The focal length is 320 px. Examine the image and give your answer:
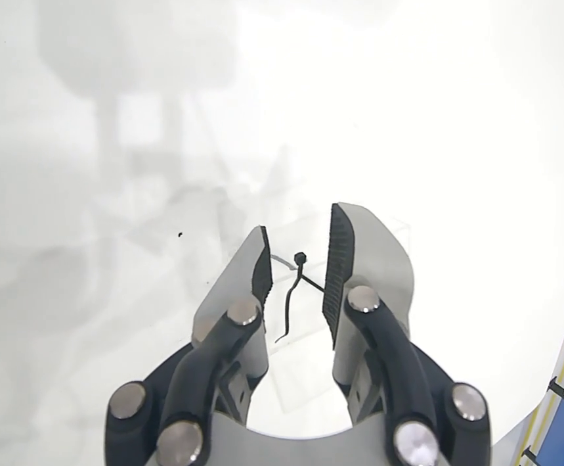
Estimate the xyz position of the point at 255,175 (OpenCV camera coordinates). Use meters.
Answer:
(-0.014, -0.030, 0.166)

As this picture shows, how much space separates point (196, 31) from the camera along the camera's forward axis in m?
0.127

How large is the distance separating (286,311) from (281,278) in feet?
0.088

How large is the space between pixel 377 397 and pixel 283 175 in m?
0.123

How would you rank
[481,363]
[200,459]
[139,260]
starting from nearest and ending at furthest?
[200,459], [139,260], [481,363]

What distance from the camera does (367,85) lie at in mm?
167

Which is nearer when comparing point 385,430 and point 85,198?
point 385,430

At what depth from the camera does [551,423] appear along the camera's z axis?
3.105 metres

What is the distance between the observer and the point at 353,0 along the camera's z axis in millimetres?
143

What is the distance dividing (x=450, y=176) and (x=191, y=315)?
7.74 inches

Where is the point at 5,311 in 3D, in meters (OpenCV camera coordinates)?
(-0.119, 0.034, 0.151)

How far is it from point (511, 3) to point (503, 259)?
0.230 metres

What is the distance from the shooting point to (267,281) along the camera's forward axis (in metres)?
0.104

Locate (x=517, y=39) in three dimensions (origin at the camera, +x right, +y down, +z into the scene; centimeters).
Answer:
(16.1, -13.2, 19.0)

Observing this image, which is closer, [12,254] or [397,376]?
[397,376]

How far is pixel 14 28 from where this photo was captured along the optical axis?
4.21 inches

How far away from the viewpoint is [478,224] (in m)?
0.263

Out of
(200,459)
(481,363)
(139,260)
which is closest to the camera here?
(200,459)

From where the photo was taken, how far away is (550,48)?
0.205 meters

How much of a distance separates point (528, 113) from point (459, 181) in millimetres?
82

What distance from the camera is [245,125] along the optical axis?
0.153m

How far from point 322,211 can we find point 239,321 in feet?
0.408

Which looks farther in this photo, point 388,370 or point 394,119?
point 394,119
